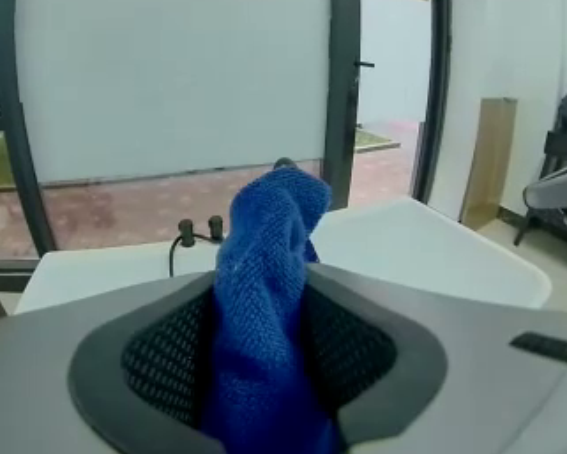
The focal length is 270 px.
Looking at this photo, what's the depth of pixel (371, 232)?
Along the camera's viewing axis, pixel (371, 232) is 1.048 m out.

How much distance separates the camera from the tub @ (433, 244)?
Along the camera's viewing axis, the tub @ (433, 244) is 0.979 m out.

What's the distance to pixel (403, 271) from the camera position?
The distance between the lens and pixel (403, 271) is 0.895 m.

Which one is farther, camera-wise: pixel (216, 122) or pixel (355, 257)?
Seen from the camera, of pixel (216, 122) and pixel (355, 257) the further one is pixel (216, 122).

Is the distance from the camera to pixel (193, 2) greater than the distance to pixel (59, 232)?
no

